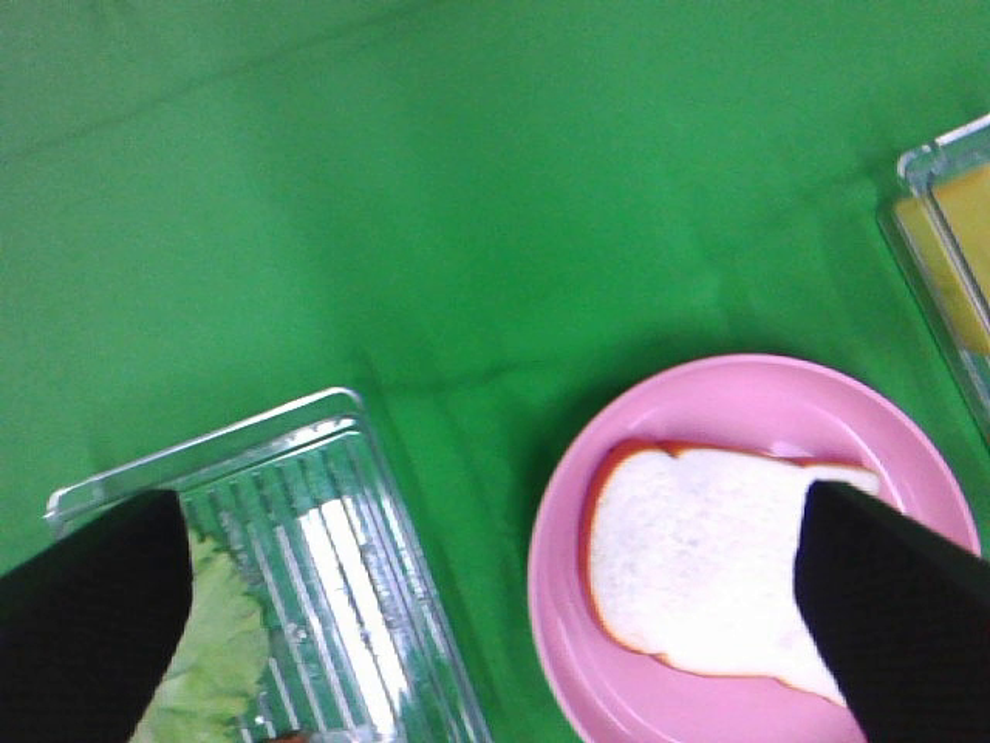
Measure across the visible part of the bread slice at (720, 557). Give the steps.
Real size ≈ 10.1 cm
Edge pixels: (701, 674), (739, 451)
Size in the image = √((739 − 701)² + (674 − 451)²) = 226 px
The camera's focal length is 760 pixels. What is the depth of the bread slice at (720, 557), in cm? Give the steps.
Depth = focal length × real size / size in the image = 760 × 10.1 / 226 = 34.0 cm
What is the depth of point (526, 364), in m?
0.373
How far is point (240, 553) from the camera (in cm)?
35.6
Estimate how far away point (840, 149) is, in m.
0.393
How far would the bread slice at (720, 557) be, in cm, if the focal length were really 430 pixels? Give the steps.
Depth = focal length × real size / size in the image = 430 × 10.1 / 226 = 19.2 cm
